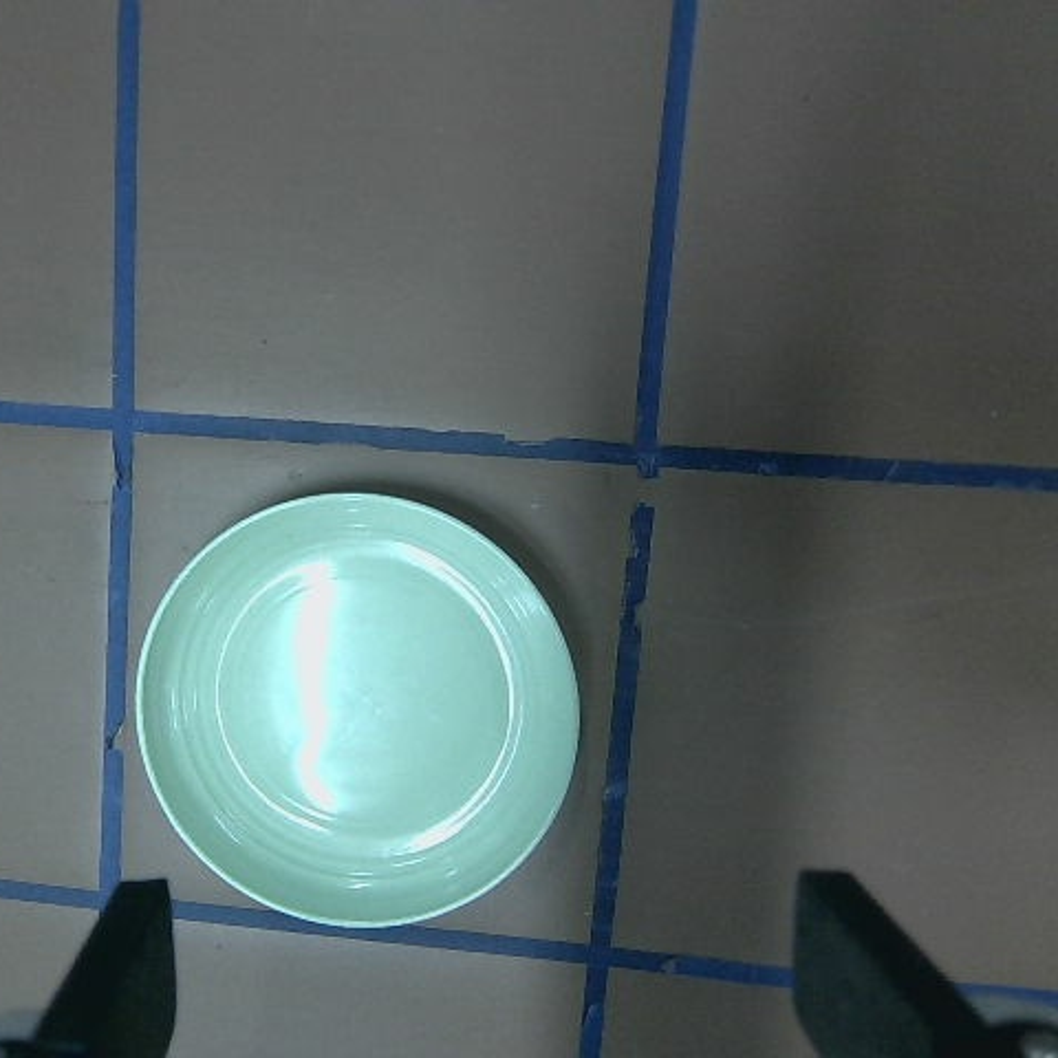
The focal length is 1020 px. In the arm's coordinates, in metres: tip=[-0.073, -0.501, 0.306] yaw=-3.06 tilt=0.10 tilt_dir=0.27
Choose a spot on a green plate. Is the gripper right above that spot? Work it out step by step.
Green plate: pixel (358, 706)
Where the gripper would land: (492, 573)
Gap right in the image ≈ -0.064 m
Gap up in the image ≈ -0.065 m
Image right, in the arm's axes = (cos(yaw), sin(yaw)) = (cos(-3.06), sin(-3.06)) = (-0.997, -0.082)
Image up, in the arm's axes = (-sin(yaw), cos(yaw)) = (0.082, -0.997)
Move = gap right · image right + gap up · image up = -0.064 · (-0.997, -0.082) + (-0.065) · (0.082, -0.997) = (0.058, 0.070) m
Target = tip + move = (-0.073, -0.501) + (0.058, 0.070) = (-0.015, -0.431) m
Length of the move = √(0.058² + 0.070²) = 0.091 m
Lined up (within 0.02 m)? 0.091 ≥ 0.02, so no
